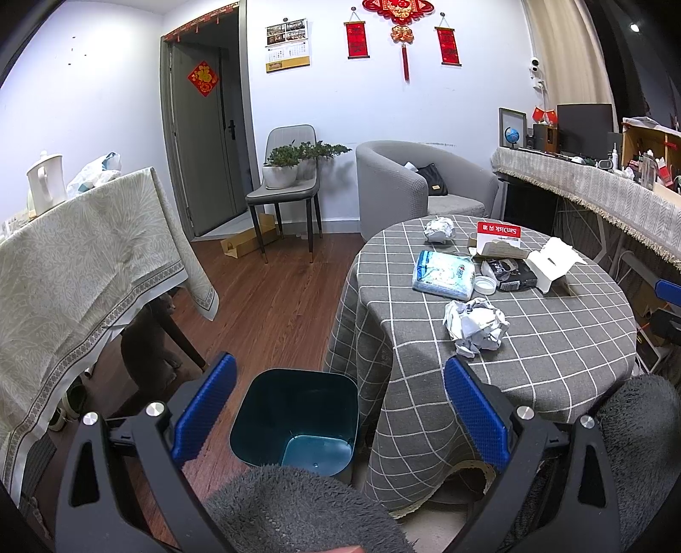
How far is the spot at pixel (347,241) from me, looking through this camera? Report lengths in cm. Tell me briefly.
179.7 centimetres or so.
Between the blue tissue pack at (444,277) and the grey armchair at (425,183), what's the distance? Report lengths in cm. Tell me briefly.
About 81.6 centimetres apart.
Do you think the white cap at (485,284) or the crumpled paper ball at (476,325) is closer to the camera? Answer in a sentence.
The crumpled paper ball is the nearer one.
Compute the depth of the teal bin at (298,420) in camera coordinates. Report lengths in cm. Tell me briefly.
Roughly 61.1 centimetres.
